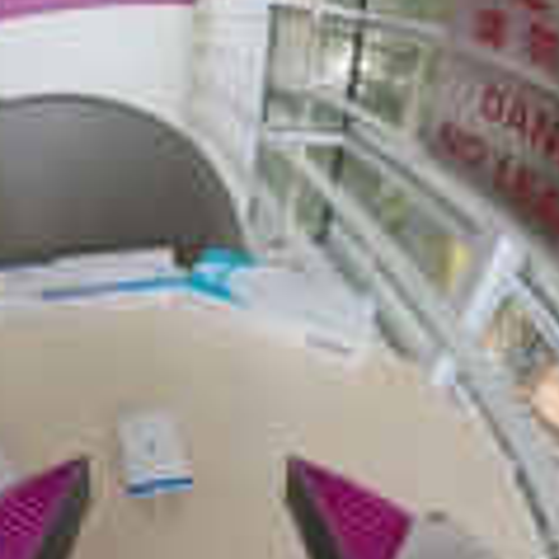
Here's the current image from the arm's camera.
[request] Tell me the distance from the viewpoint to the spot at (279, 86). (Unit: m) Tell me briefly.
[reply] Around 2.23 metres.
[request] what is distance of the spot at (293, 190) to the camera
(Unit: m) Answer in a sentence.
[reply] It's about 0.98 metres away.
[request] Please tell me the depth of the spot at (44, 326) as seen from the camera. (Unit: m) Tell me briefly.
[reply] 0.28 metres from the camera.
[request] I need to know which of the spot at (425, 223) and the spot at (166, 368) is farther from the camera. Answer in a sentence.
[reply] It's the spot at (425, 223).
